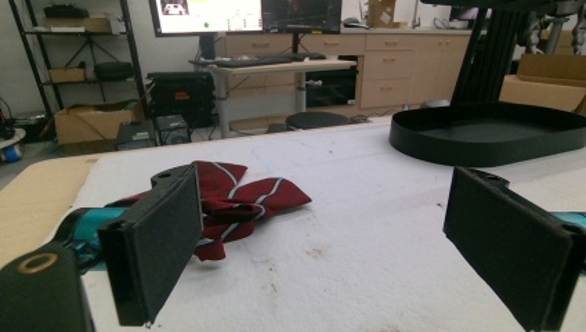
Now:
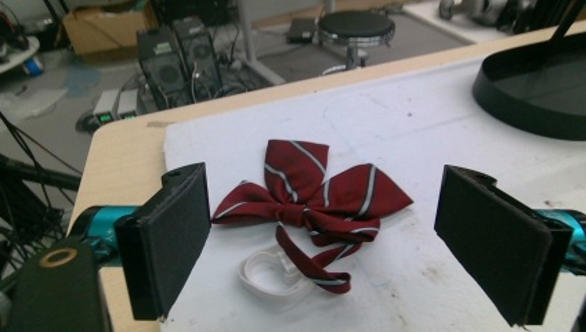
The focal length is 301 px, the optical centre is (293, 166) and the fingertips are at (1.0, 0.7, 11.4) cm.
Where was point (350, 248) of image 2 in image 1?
[234, 227]
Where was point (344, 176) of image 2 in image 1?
[253, 184]
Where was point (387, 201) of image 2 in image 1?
[285, 198]
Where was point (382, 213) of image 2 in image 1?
[278, 207]
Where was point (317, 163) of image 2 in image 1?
[230, 176]
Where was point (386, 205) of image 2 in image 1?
[283, 201]
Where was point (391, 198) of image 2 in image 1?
[290, 196]
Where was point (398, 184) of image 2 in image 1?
[301, 189]
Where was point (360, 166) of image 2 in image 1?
[270, 178]
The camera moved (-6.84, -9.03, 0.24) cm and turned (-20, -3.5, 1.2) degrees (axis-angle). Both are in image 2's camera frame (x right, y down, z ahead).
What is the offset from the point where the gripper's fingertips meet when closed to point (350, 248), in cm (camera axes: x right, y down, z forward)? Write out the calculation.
Match in image 1: (234, 227)
Lens distortion: small
With the camera's turn undone = (234, 227) rotated by (20, 3.5, -1.2) degrees = (254, 122)
Shift in y = 122 − 248 = -126 px
Pixels from centre = 122 − 166 = -44 px
Depth = (focal length × move down − pixels from centre × move ahead) ÷ shift = (301 × (-9.03) − (-44) × 0.24) ÷ (-126) = (-2718.03 − (-10.56)) ÷ (-126) = -2707.47 ÷ (-126) = 21.5 cm
Right of the camera = (x − centre x) × depth ÷ focal length = (350 − 293) × 21.5 ÷ 301 = 4.1 cm
Down from the camera = (y − centre y) × depth ÷ focal length = (248 − 166) × 21.5 ÷ 301 = 5.9 cm
From the fingertips = (right, down, depth) − fingertips = (4.1, 5.9, 21.5) − (1.0, 0.7, 11.4) = (3.1, 5.2, 10.1) cm
Would the fingertips close on that exact spot? no
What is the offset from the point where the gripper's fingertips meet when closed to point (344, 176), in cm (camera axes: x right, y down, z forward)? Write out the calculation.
Match in image 1: (253, 184)
Lens distortion: small
With the camera's turn undone = (253, 184) rotated by (20, 3.5, -1.2) degrees = (270, 77)
Shift in y = 77 − 176 = -99 px
Pixels from centre = 77 − 166 = -89 px
Depth = (focal length × move down − pixels from centre × move ahead) ÷ shift = (301 × (-9.03) − (-89) × 0.24) ÷ (-99) = (-2718.03 − (-21.36)) ÷ (-99) = -2696.67 ÷ (-99) = 27.2 cm
Right of the camera = (x − centre x) × depth ÷ focal length = (344 − 293) × 27.2 ÷ 301 = 4.6 cm
Down from the camera = (y − centre y) × depth ÷ focal length = (176 − 166) × 27.2 ÷ 301 = 0.9 cm
From the fingertips = (right, down, depth) − fingertips = (4.6, 0.9, 27.2) − (1.0, 0.7, 11.4) = (3.6, 0.2, 15.8) cm
Would the fingertips close on that exact spot? no
